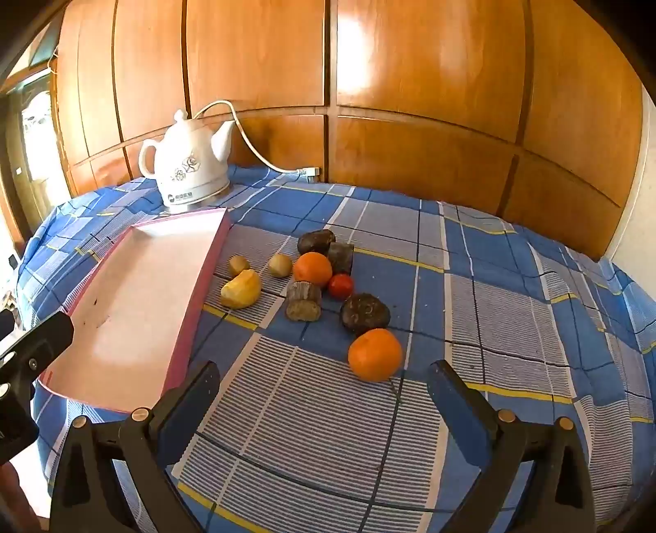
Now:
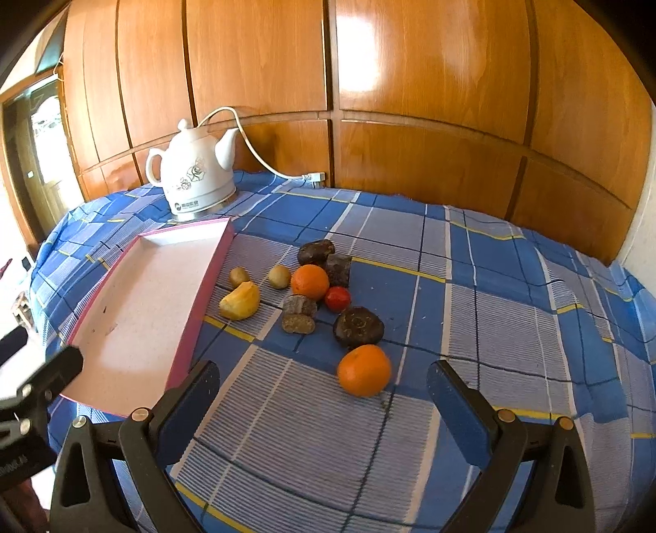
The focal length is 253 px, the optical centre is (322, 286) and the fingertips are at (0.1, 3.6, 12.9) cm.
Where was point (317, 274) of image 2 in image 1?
[321, 261]
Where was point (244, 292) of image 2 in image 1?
[245, 280]
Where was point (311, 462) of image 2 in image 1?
[325, 452]
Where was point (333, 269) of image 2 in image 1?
[336, 257]
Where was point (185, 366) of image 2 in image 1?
[185, 356]
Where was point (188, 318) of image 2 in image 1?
[187, 307]
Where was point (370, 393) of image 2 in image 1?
[380, 378]
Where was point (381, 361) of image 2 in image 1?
[391, 345]
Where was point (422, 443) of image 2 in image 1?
[435, 426]
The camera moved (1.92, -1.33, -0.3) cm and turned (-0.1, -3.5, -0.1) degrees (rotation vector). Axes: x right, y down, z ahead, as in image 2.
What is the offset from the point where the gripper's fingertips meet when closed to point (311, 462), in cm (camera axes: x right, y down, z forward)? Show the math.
In image 1: (325, 452)
Lens distortion: too large to triangulate
Depth ≈ 15.2 cm
Right of the camera ≈ -0.8 cm
Down from the camera ≈ 12.9 cm
Offset = (right, down, depth) - fingertips = (-0.8, 12.9, 15.2) - (0.1, 3.6, 12.9) = (-0.9, 9.3, 2.3) cm
Is that point where the fingertips would close? no
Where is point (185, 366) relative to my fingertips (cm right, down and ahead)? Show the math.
In image 1: (185, 356)
Lens distortion: too large to triangulate
Depth ≈ 19.9 cm
Right of the camera ≈ -12.6 cm
Down from the camera ≈ 7.3 cm
Offset = (right, down, depth) - fingertips = (-12.6, 7.3, 19.9) - (0.1, 3.6, 12.9) = (-12.7, 3.7, 7.0) cm
Is that point where the fingertips would close? no
